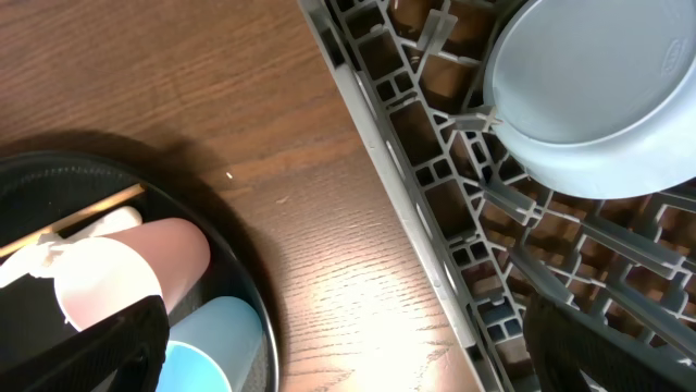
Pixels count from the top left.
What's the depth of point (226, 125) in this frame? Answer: ~0.283 m
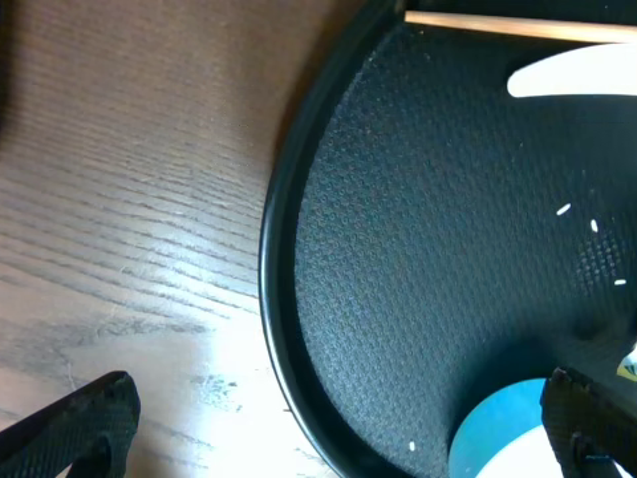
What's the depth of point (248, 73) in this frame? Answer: ~0.192 m
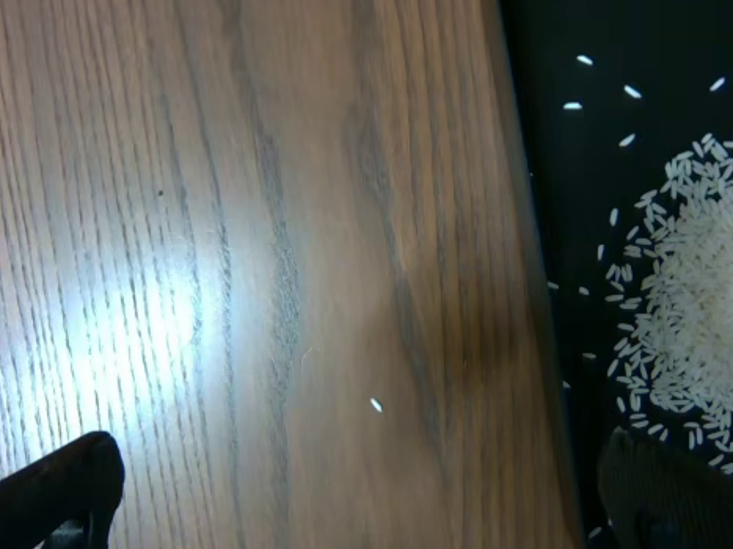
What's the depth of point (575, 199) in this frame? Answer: ~0.196 m
